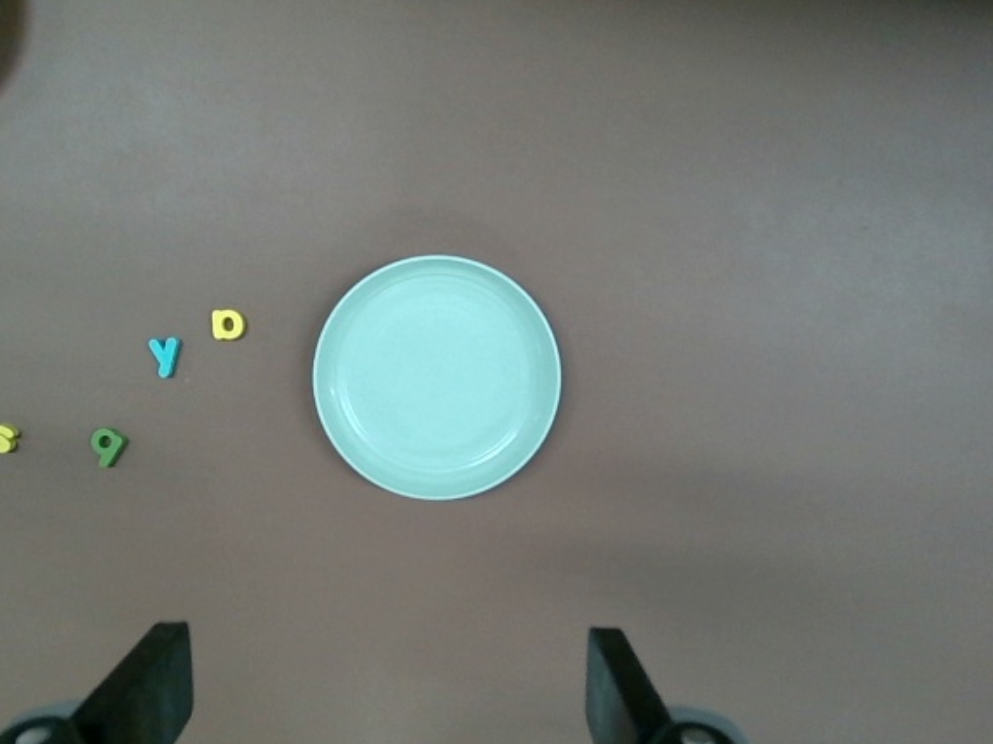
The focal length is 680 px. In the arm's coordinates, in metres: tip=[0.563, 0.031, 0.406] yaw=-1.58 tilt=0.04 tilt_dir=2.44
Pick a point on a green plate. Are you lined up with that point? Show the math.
Green plate: pixel (436, 377)
Going straight down, the gripper lands at: (434, 396)
Gap right in the picture: about 0.001 m
Gap up in the picture: about 0.016 m
Picture right, in the arm's axes = (cos(yaw), sin(yaw)) = (cos(-1.58), sin(-1.58)) = (-0.009, -1.000)
Picture up, in the arm's axes = (-sin(yaw), cos(yaw)) = (1.000, -0.009)
Move = gap right * picture right + gap up * picture up = 0.001 * (-0.009, -1.000) + 0.016 * (1.000, -0.009) = (0.016, -0.001) m
Goal = tip + move = (0.563, 0.031) + (0.016, -0.001) = (0.579, 0.030) m
Length of the move = sqrt(0.016^2 + (-0.001)^2) = 0.016 m
Lined up (within 0.02 m)? 0.016 < 0.02, so yes
